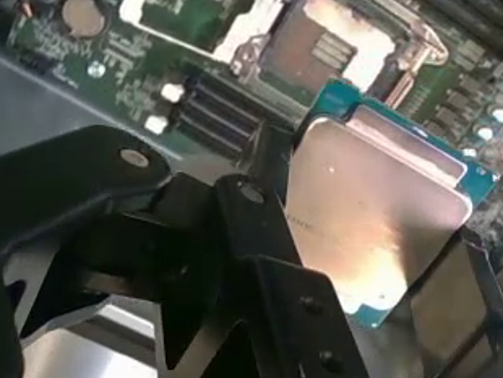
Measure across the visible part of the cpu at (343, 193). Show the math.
Physical size ≈ 4.0 cm
Edge pixels: (289, 158), (437, 255)
Size in the image = √((437 - 289)² + (255 - 158)²) = 177 px
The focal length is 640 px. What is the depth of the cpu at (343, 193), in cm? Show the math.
Distance = focal length × physical size / size in the image = 640 × 4.0 / 177 = 14.5 cm
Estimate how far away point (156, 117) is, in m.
0.332
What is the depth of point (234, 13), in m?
0.317
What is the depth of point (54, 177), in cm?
9.1
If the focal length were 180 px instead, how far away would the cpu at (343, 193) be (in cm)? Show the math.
Distance = focal length × physical size / size in the image = 180 × 4.0 / 177 = 4.1 cm
